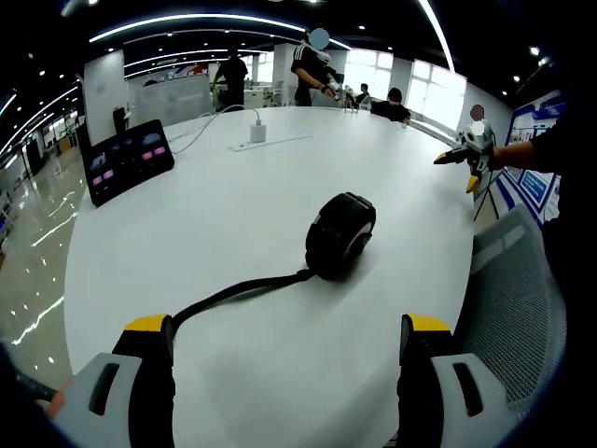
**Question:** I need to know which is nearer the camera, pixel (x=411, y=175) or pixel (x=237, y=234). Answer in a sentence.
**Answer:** Between pixel (x=411, y=175) and pixel (x=237, y=234), the one closer to the camera is pixel (x=237, y=234).

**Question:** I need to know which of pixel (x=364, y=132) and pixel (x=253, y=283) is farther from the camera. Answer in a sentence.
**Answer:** In terms of distance to the camera, between pixel (x=364, y=132) and pixel (x=253, y=283) the larger belongs to pixel (x=364, y=132).

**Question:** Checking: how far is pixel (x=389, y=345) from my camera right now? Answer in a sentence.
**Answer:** Pixel (x=389, y=345) is at a depth of 16.6 cm.

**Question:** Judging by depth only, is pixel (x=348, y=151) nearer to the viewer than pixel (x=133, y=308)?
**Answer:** nope

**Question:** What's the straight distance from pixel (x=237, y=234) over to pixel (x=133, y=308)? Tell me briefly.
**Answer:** Straight-line distance, pixel (x=237, y=234) to pixel (x=133, y=308): 17.3 cm.

